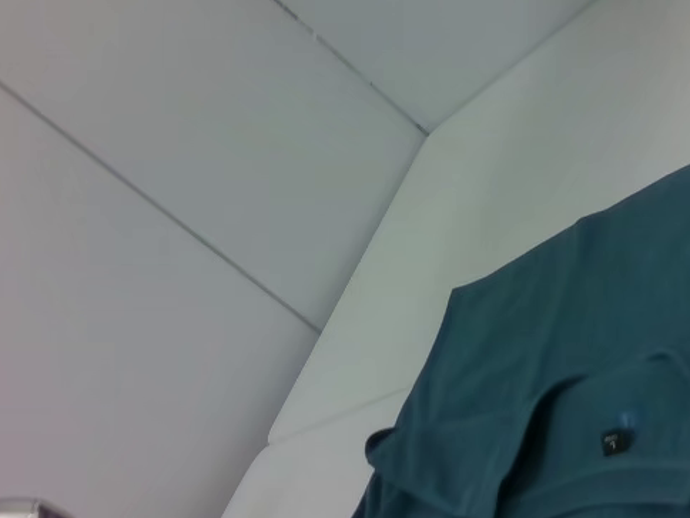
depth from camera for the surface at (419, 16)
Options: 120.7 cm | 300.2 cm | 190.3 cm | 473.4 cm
120.7 cm
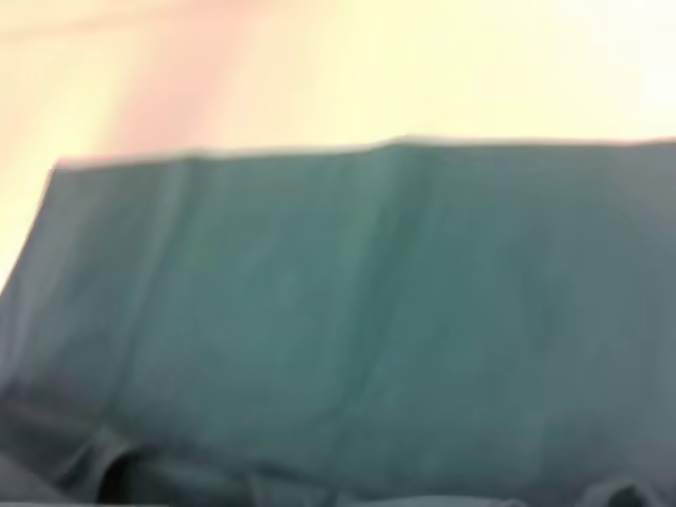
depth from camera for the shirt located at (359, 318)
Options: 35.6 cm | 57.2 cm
35.6 cm
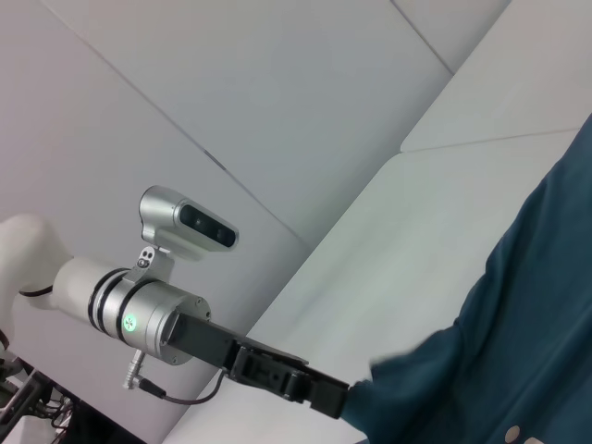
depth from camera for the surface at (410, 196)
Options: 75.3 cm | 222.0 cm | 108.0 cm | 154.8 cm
75.3 cm
